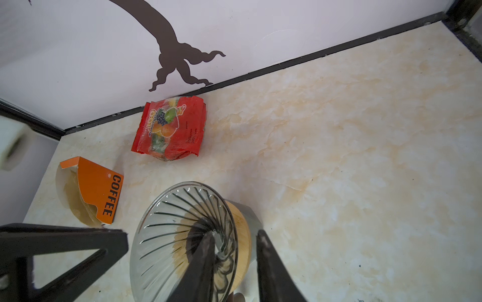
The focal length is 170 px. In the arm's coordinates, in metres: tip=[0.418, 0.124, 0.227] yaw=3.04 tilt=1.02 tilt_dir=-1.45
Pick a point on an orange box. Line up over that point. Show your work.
Orange box: at (89, 185)
Where the gripper would land: (277, 243)
Error right in the image ≈ -0.362 m
Error up in the image ≈ 0.101 m
Image right, in the arm's axes = (cos(yaw), sin(yaw)) = (cos(3.04), sin(3.04)) = (-0.995, 0.101)
Image up, in the arm's axes = (-sin(yaw), cos(yaw)) = (-0.101, -0.995)
Move = error right · image right + error up · image up = -0.362 · (-0.995, 0.101) + 0.101 · (-0.101, -0.995) = (0.350, -0.137) m
New position = tip + move = (0.418, 0.124) + (0.350, -0.137) = (0.768, -0.013) m
Length of the move = √(0.350² + (-0.137)²) = 0.376 m
Lined up already (within 0.02 m)? 0.376 ≥ 0.02, so no
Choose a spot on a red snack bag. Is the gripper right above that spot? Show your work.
Red snack bag: at (169, 134)
Where the gripper would land: (277, 243)
Error right in the image ≈ -0.208 m
Error up in the image ≈ 0.203 m
Image right, in the arm's axes = (cos(yaw), sin(yaw)) = (cos(3.04), sin(3.04)) = (-0.995, 0.101)
Image up, in the arm's axes = (-sin(yaw), cos(yaw)) = (-0.101, -0.995)
Move = error right · image right + error up · image up = -0.208 · (-0.995, 0.101) + 0.203 · (-0.101, -0.995) = (0.186, -0.223) m
New position = tip + move = (0.418, 0.124) + (0.186, -0.223) = (0.604, -0.099) m
Length of the move = √(0.186² + (-0.223)²) = 0.290 m
Lined up (within 0.02 m)? 0.290 ≥ 0.02, so no
